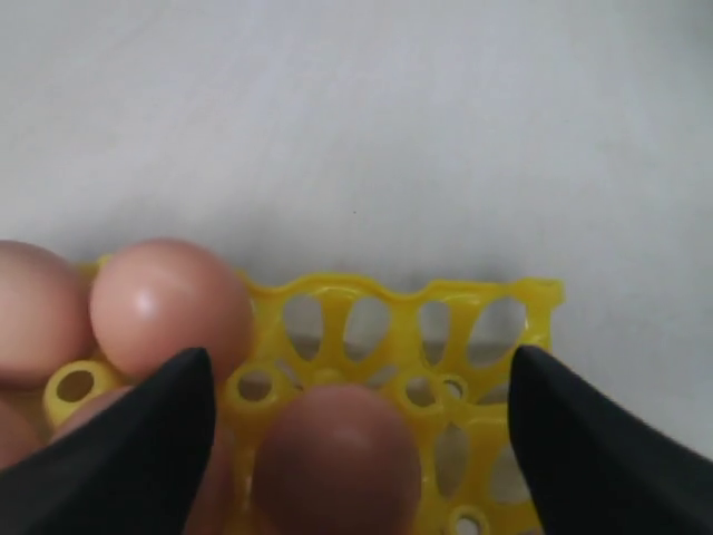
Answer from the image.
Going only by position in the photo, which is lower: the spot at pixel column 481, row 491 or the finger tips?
In the photo, the spot at pixel column 481, row 491 appears lower than the finger tips.

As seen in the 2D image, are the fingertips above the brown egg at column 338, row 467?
Yes.

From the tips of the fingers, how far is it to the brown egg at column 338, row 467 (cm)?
I estimate 2.0cm.

